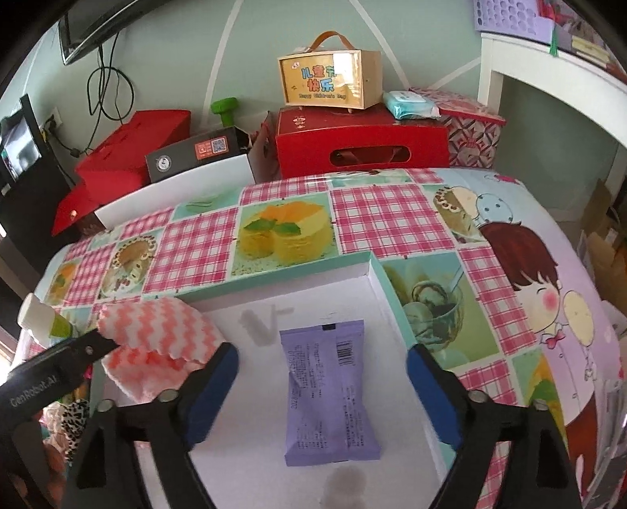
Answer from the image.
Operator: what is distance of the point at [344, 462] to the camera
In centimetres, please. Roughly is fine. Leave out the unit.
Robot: 12
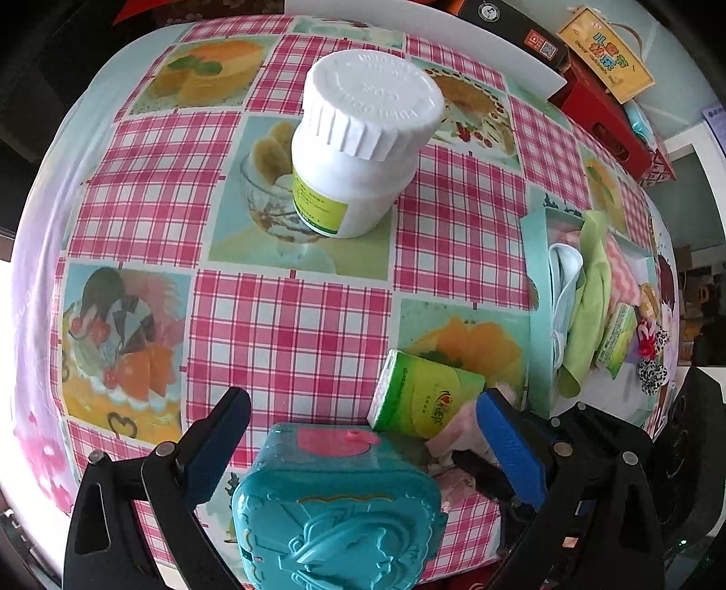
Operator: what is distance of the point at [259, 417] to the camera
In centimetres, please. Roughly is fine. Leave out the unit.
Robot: 15
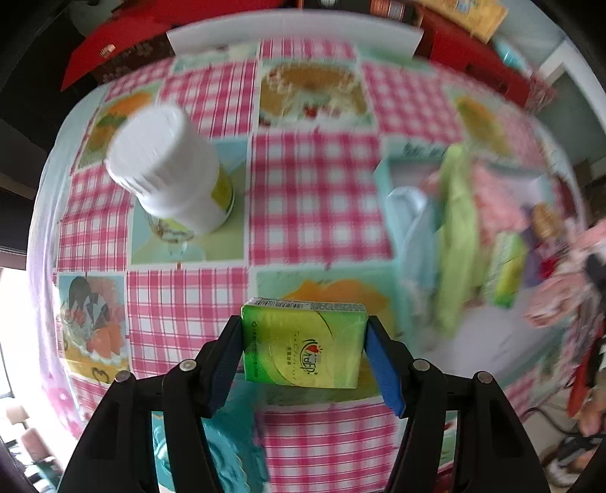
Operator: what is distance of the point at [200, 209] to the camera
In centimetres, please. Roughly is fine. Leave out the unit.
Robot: 12
